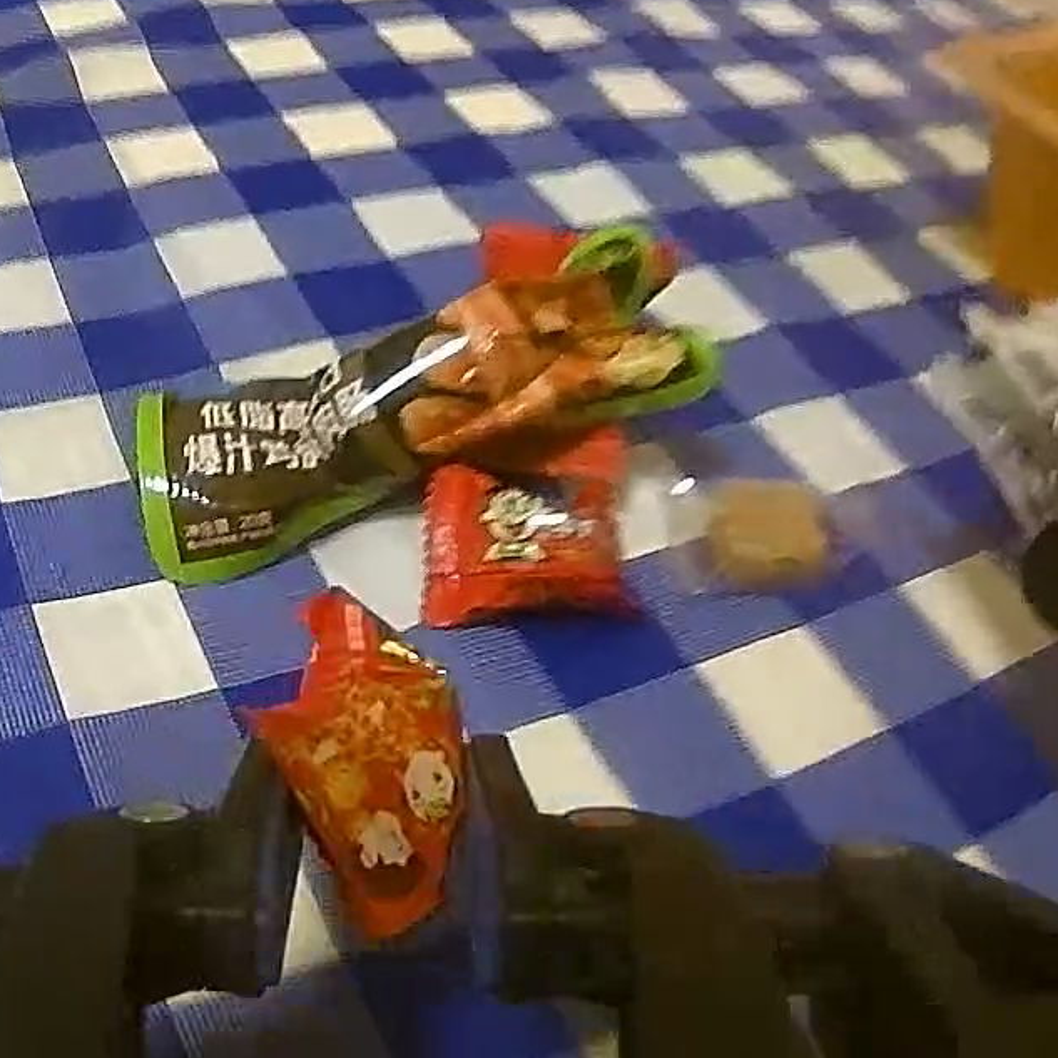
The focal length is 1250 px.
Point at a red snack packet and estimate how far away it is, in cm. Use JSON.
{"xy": [515, 542], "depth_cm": 22.3}
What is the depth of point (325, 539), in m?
0.242
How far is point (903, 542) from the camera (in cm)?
25.2
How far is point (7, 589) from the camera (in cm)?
22.5
